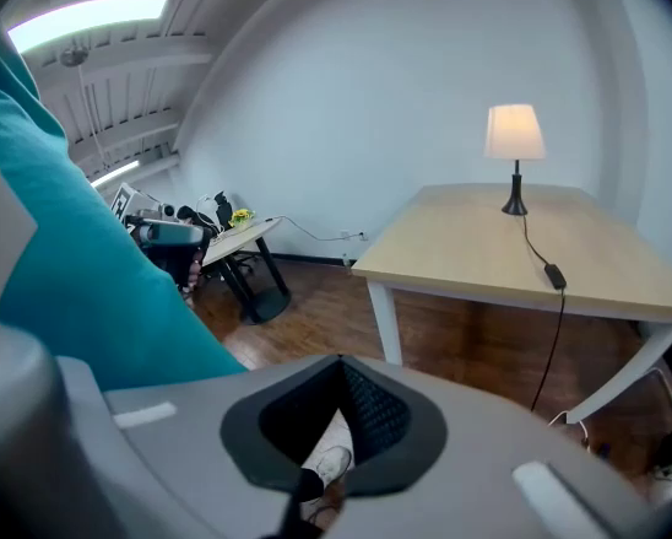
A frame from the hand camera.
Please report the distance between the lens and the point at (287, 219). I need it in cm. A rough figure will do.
215 centimeters.

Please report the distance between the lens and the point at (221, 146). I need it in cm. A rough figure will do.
211 centimeters.

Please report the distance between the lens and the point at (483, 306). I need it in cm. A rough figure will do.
104 centimeters.

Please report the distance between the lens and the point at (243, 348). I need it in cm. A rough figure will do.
149 centimeters.

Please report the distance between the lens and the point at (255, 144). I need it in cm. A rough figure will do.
179 centimeters.

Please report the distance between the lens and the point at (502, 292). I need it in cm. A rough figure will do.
31 centimeters.

